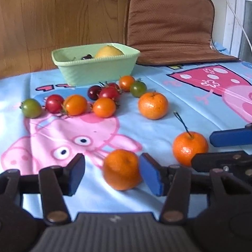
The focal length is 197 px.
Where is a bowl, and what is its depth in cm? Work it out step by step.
Location: (80, 74)
Edge pixels: (58, 69), (137, 58)
Size in pixels = sqrt((137 - 58)^2 + (69 - 58)^2) = 80 px
Physical size: about 15.3 cm
Depth = focal length * physical size / size in pixels = 197 * 15.3 / 80 = 37.7 cm
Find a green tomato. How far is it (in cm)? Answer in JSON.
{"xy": [30, 108], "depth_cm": 26.1}
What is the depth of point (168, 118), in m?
0.266
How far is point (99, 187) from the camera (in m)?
0.170
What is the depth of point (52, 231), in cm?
5.0
